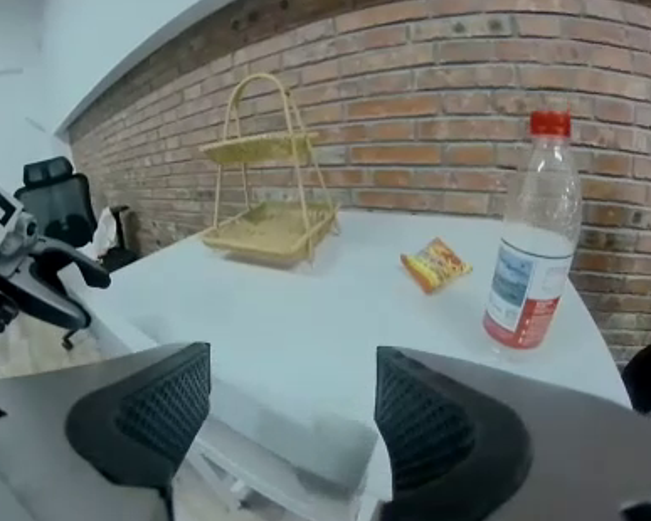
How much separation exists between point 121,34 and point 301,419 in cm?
140.5

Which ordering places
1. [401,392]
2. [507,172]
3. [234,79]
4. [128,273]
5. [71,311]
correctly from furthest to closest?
1. [234,79]
2. [507,172]
3. [128,273]
4. [71,311]
5. [401,392]

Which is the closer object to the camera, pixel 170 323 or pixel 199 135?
pixel 170 323

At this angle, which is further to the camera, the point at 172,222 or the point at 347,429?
the point at 172,222

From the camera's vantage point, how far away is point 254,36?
0.59 metres

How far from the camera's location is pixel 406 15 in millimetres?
438

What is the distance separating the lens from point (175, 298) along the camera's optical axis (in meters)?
0.37

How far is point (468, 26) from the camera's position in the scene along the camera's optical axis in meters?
0.40

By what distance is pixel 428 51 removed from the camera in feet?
1.53

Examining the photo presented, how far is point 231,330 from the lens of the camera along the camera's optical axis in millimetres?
312

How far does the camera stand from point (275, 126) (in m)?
0.71

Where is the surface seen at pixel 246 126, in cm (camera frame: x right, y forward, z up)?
(-25.7, 74.9, 44.6)

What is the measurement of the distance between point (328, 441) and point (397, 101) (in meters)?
0.66

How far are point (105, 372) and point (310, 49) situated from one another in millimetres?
789

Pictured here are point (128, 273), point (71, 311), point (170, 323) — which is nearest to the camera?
point (71, 311)

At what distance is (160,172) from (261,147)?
1007 millimetres

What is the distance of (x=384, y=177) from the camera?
65.2 cm

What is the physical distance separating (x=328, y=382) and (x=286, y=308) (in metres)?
0.13

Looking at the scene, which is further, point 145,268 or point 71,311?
point 145,268

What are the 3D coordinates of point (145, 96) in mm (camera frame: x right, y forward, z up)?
(-850, 878, 776)

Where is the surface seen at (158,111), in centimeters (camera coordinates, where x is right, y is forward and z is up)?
(-74.6, 88.1, 66.8)

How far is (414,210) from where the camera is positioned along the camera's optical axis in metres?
0.66

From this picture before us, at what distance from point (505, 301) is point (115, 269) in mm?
1598
